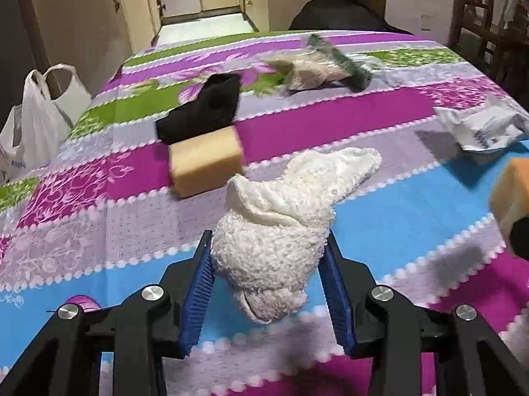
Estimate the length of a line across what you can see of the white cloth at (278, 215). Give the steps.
Real size ~ 4.2 cm
Opposite edges: (227, 187), (326, 242)
Size in the image = sqrt((326 - 227)**2 + (242 - 187)**2) = 113 px
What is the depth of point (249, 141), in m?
0.246
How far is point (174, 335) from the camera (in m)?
0.065
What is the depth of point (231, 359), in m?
0.121
